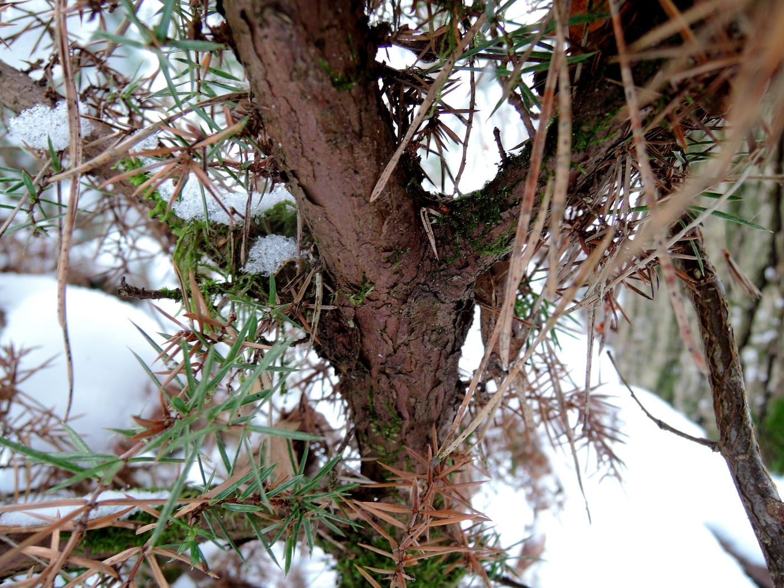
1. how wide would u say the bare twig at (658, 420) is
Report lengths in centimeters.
~0.2 centimeters
